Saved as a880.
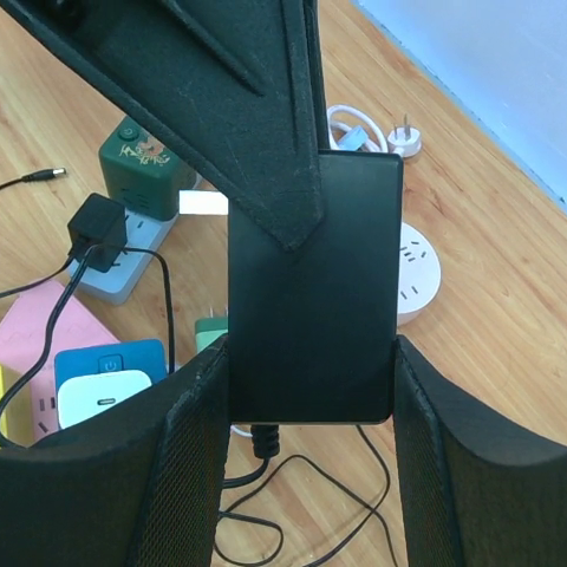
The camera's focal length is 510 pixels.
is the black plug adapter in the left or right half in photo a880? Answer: left
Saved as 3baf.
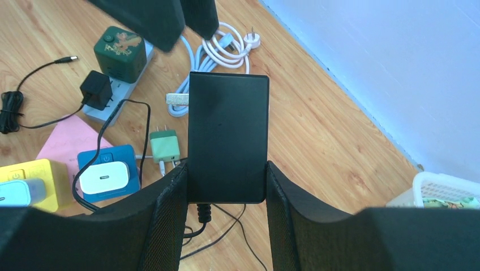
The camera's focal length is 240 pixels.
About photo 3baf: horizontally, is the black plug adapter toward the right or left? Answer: left
